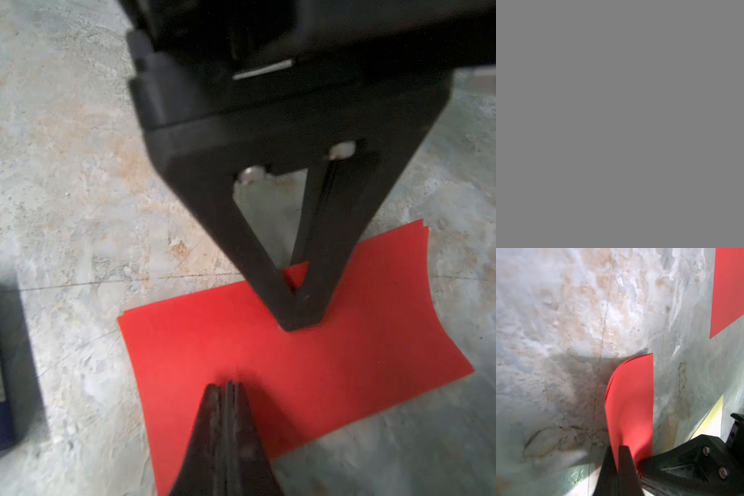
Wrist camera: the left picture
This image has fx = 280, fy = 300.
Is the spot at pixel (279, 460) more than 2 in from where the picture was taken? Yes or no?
yes
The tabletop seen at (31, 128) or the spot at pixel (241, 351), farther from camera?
the tabletop seen at (31, 128)
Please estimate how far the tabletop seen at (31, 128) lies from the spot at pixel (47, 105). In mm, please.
18 mm or so.
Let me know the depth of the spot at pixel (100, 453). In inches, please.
Close to 3.4 in.
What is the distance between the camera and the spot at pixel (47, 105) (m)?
Its depth is about 0.149 m.
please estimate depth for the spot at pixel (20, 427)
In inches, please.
Estimated at 3.4 in.
